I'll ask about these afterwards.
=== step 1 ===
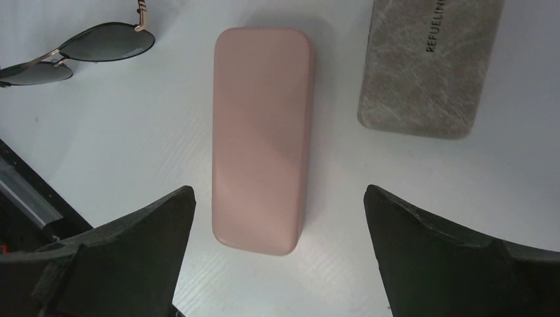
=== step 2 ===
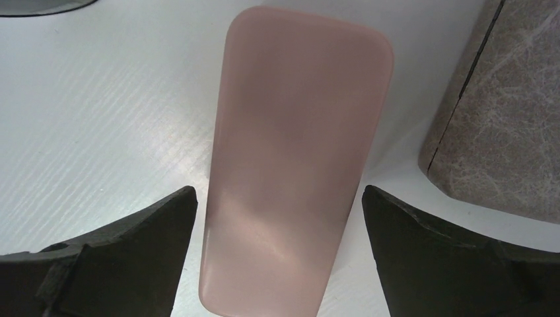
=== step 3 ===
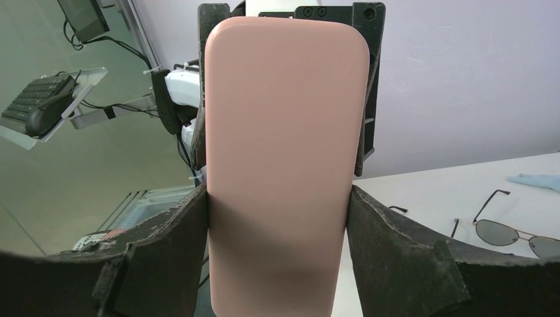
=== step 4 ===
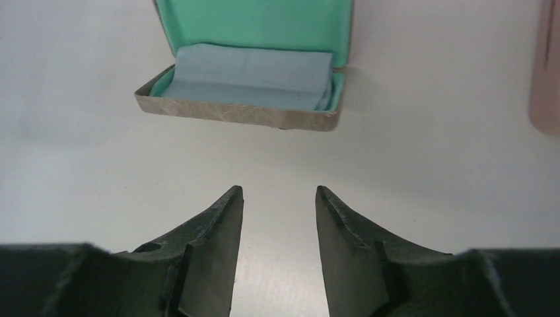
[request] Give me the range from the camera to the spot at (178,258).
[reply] Approx. 5.9 cm.
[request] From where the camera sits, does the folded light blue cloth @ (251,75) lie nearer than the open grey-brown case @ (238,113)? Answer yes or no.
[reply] No.
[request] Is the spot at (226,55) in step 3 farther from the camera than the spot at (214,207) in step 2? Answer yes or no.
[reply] No.
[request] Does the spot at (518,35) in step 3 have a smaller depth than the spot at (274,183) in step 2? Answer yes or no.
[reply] No.
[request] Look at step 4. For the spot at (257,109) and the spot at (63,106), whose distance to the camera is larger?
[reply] The spot at (63,106).
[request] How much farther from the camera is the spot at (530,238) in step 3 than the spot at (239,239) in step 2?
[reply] 35.0 cm.
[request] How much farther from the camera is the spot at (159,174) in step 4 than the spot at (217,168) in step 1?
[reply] 6.3 cm.
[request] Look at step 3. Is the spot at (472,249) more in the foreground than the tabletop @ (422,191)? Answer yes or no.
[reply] Yes.
